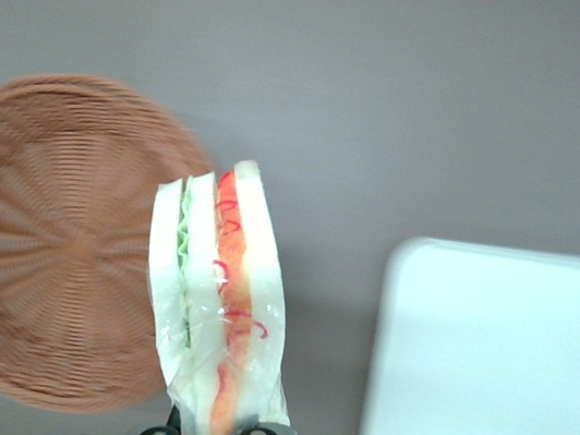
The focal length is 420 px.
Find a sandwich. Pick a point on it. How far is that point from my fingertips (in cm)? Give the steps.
Where the fingertips would meet: at (221, 402), depth ≈ 16.3 cm
Sandwich: at (218, 326), depth ≈ 14.0 cm
Ahead = object depth - fingertip depth = 14.0 - 16.3 = -2.3 cm
Right of the fingertips ≈ 0.1 cm
Down from the fingertips ≈ -3.3 cm
Distance = √(ahead² + right² + down²) = √((-2.3)² + 0.1² + (-3.3)²) = 4.0 cm
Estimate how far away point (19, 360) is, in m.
0.401
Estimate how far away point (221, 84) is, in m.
0.392
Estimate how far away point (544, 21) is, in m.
0.370
